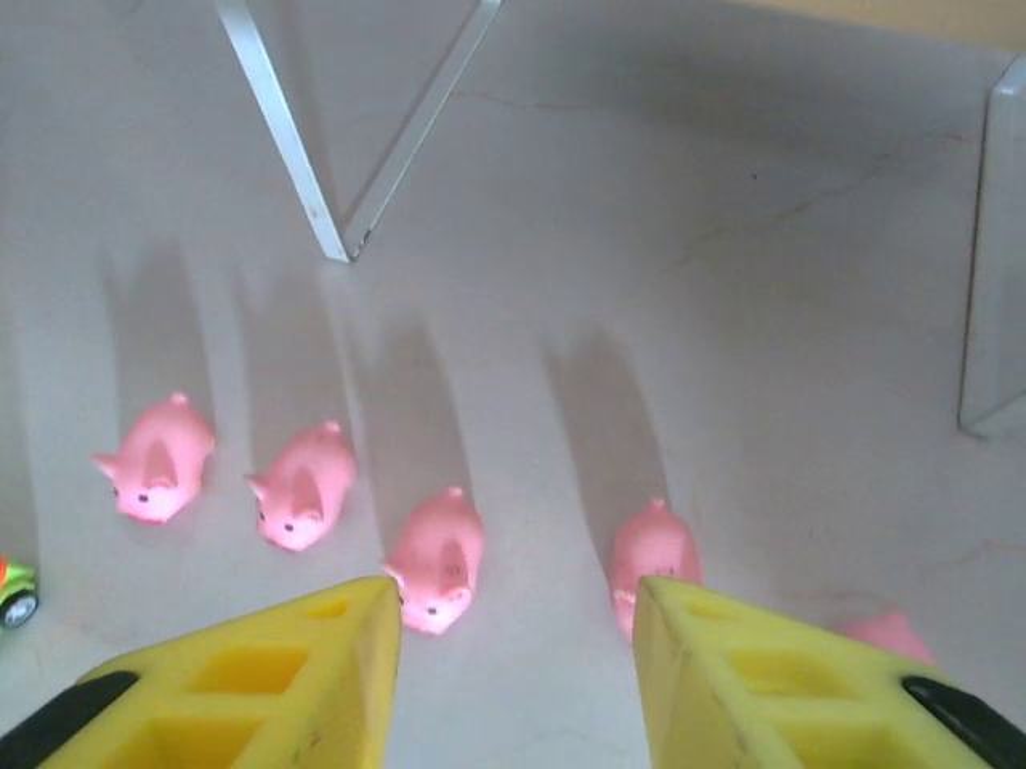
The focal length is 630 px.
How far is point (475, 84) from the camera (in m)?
0.346
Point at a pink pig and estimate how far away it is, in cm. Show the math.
Position in the image: (154, 473)
Opposite edges: (131, 428), (192, 501)
Apparent size = sqrt((192 - 131)**2 + (501 - 428)**2) = 95 px
Physical size ~ 3.5 cm
Distance from the camera = focal length * physical size / apparent size = 630 * 3.5 / 95 = 23.2 cm
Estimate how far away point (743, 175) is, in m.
0.312
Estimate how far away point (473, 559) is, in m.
0.218
